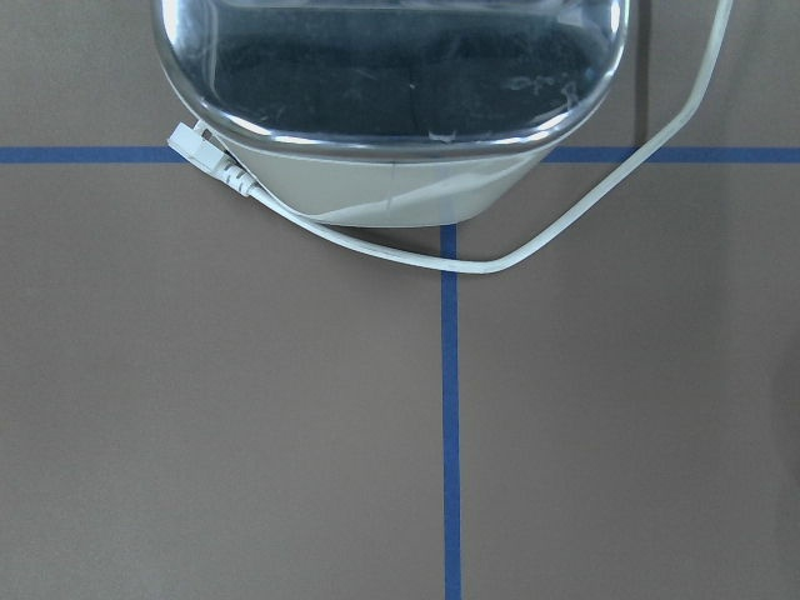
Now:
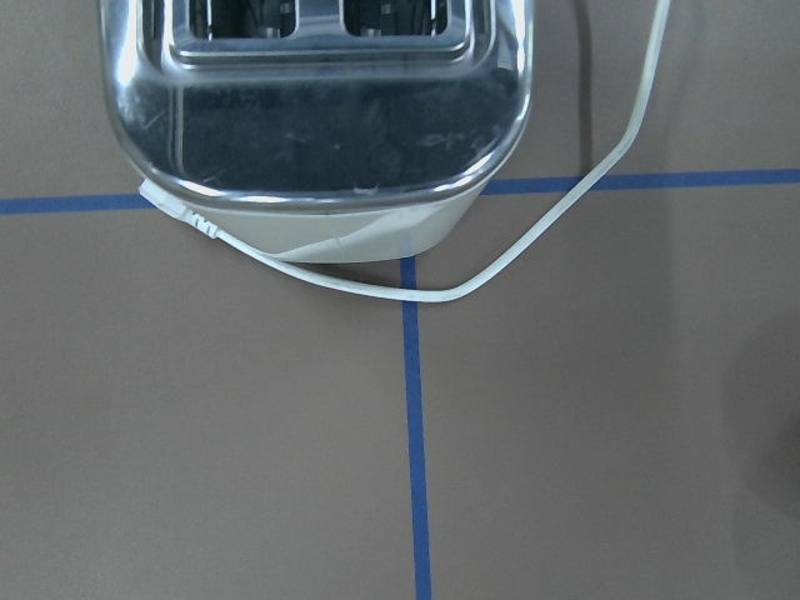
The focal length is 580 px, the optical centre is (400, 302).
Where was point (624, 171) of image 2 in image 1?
[681, 143]
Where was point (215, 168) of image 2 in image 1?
[274, 105]
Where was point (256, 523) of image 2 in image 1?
[281, 496]
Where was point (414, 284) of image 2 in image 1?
[454, 254]
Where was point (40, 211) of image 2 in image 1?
[62, 162]
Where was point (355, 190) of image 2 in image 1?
[430, 136]
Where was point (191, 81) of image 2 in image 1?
[251, 6]
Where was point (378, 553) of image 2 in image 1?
[406, 532]
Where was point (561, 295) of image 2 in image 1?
[609, 272]
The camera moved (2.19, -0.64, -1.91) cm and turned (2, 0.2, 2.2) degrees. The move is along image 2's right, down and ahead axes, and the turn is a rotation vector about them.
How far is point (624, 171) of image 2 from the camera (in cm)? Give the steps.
Same point in image 1: (681, 143)
Lens distortion: small
With the camera's turn undone = (681, 143) rotated by (-2, -0.2, -2.2) degrees = (670, 154)
Parallax in x = 670 − 624 = 46 px
Pixels from centre = 670 − 400 = 270 px
Depth = (focal length × move right − pixels from centre × move ahead) / parallax = (580 × 2.19 − 270 × (-1.91)) / 46 = (1270.2 − (-515.7)) / 46 = 1785.9 / 46 = 38.8 cm
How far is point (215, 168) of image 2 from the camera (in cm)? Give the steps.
Same point in image 1: (274, 105)
Lens distortion: small
With the camera's turn undone = (274, 105) rotated by (-2, -0.2, -2.2) degrees = (266, 132)
Parallax in x = 266 − 215 = 51 px
Pixels from centre = 266 − 400 = -134 px
Depth = (focal length × move right − pixels from centre × move ahead) / parallax = (580 × 2.19 − (-134) × (-1.91)) / 51 = (1270.2 − 255.94) / 51 = 1014.26 / 51 = 19.9 cm
